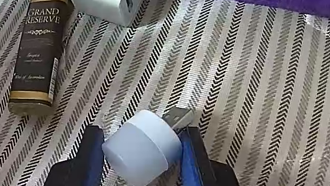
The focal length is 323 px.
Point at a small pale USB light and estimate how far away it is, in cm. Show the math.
Location: (142, 154)
Opposite edges: (133, 115), (172, 164)
Apparent size = √((172 - 133)² + (164 - 115)²) = 63 px
Physical size ≈ 2.2 cm
Distance = focal length × physical size / apparent size = 323 × 2.2 / 63 = 11.3 cm
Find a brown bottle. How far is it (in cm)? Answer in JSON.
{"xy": [37, 45], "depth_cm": 15.4}
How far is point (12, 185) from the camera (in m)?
0.132
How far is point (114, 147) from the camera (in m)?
0.110
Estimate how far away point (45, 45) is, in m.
0.153
